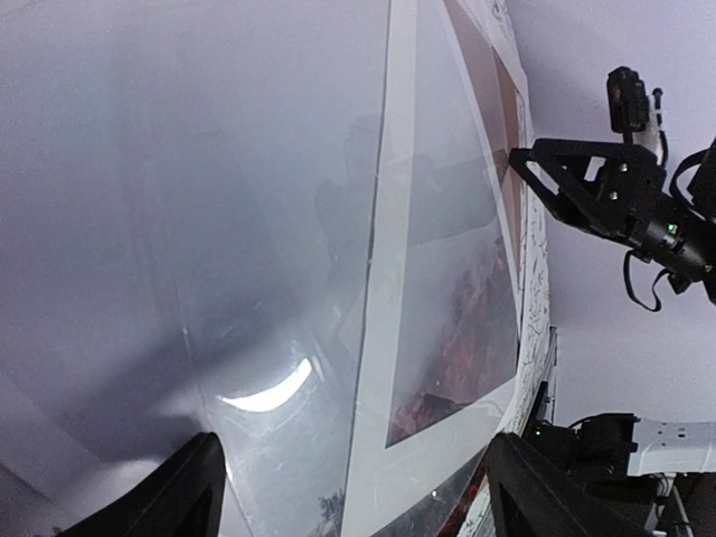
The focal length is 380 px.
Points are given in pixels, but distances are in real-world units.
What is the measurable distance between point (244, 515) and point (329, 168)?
12.0 centimetres

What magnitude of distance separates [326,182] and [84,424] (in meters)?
0.10

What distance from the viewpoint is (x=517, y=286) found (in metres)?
0.34

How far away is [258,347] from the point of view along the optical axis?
0.11 m

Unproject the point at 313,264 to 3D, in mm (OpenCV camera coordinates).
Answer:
(-13, 0, 124)

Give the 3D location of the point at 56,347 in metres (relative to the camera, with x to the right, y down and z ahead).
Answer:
(-0.064, 0.018, 0.063)

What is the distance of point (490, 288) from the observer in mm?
269

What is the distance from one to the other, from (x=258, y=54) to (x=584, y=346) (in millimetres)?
663

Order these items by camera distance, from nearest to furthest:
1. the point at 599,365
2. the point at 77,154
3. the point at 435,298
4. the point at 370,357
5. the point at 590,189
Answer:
the point at 77,154
the point at 370,357
the point at 435,298
the point at 590,189
the point at 599,365

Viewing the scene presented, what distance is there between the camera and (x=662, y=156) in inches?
8.75

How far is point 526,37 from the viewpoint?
1.301 ft

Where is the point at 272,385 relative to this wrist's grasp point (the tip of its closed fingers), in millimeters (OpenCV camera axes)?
(-25, -15, 17)

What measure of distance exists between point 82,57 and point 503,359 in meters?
0.34

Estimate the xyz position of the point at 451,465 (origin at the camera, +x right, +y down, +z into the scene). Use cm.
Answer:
(6.6, 13.8, 22.9)

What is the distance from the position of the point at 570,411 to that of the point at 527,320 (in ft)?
1.43

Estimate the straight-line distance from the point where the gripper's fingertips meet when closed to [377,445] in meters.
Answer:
0.07

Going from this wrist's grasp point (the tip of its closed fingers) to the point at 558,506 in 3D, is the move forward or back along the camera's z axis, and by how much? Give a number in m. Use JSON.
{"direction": "back", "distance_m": 0.037}

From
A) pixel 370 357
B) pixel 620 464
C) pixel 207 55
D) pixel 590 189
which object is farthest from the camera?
pixel 620 464

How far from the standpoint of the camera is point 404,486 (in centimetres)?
17.8

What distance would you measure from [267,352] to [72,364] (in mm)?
57

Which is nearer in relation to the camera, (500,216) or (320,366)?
(320,366)

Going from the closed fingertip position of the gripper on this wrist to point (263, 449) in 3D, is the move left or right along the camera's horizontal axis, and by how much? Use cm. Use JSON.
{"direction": "left", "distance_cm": 2.9}

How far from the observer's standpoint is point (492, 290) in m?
0.28

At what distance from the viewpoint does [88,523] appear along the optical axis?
4.7 centimetres

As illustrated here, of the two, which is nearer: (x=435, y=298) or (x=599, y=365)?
(x=435, y=298)

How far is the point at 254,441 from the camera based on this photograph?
10.5 cm
